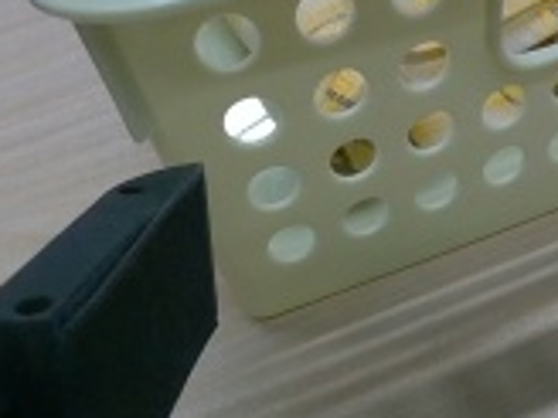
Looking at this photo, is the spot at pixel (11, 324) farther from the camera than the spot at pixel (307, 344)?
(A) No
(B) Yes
A

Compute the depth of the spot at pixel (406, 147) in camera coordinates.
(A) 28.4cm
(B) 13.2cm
B

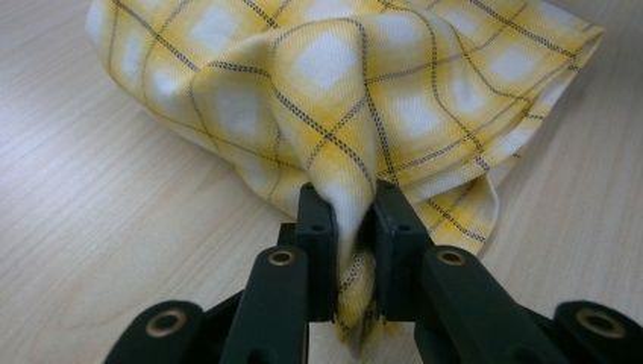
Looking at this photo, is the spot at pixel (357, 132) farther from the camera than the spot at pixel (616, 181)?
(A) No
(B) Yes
A

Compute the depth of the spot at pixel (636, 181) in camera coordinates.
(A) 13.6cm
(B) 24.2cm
A

